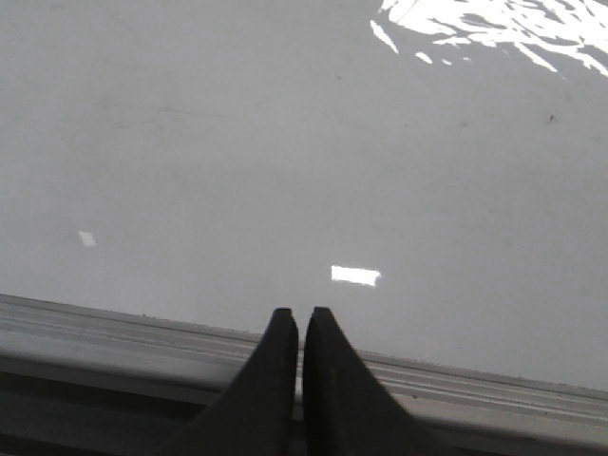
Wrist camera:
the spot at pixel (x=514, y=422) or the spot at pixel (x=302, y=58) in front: spot at pixel (x=514, y=422)
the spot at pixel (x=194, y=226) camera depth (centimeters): 16.9
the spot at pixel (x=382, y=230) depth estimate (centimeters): 16.6
